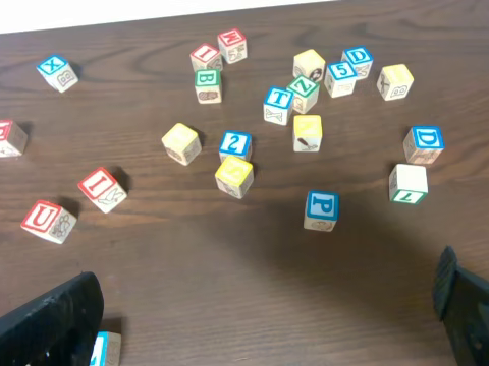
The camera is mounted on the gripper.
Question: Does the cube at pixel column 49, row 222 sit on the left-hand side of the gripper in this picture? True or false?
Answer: True

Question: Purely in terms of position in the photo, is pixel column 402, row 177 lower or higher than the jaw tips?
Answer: Higher

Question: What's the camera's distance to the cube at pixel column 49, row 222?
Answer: 31.4 centimetres

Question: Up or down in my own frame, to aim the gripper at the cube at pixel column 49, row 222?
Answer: Down

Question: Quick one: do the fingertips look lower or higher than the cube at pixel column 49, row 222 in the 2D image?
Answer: Lower

